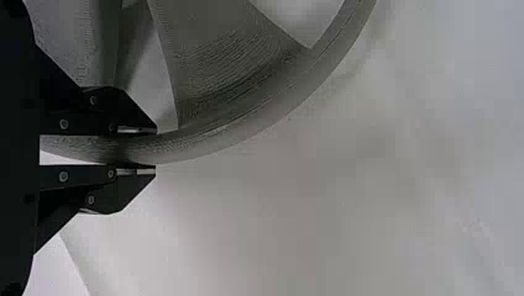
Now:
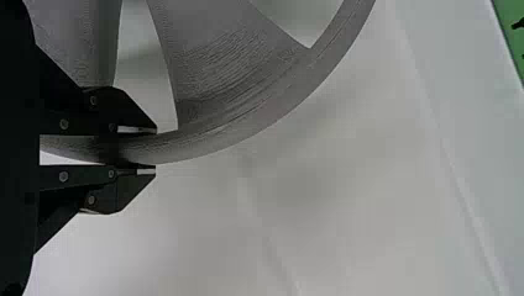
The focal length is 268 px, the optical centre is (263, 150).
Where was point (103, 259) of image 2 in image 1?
[238, 262]
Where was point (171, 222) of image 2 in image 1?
[321, 213]
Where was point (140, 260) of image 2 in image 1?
[284, 266]
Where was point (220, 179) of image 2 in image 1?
[388, 147]
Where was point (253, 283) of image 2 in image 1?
out of view
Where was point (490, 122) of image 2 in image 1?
out of view
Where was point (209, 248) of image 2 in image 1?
[379, 251]
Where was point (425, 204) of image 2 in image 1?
out of view
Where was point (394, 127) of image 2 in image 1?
out of view
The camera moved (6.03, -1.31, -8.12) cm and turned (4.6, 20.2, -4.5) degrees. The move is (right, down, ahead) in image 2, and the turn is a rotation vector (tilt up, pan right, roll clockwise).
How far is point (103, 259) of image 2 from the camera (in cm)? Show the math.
Match in image 1: (238, 262)
Lens distortion: small
Without the rotation = (238, 262) rotated by (-4.6, -20.2, 4.5) degrees = (120, 296)
Disparity in y = 296 - 259 = 37 px
Pixels from centre = 296 - 150 = 146 px
Depth = (focal length * move down - pixels from centre * move ahead) / disparity = (268 * (-1.31) - 146 * (-8.12)) / 37 = (-351.08 - (-1185.52)) / 37 = 834.44 / 37 = 22.6 cm
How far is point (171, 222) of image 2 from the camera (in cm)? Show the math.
Match in image 1: (321, 213)
Lens distortion: small
Without the rotation = (321, 213) rotated by (-4.6, -20.2, 4.5) degrees = (220, 236)
Disparity in x = 220 - 171 = 49 px
Pixels from centre = 220 - 263 = -43 px
Depth = (focal length * move right - pixels from centre * move ahead) / disparity = (268 * 6.03 - (-43) * (-8.12)) / 49 = (1616.04 - 349.16) / 49 = 1266.88 / 49 = 25.9 cm
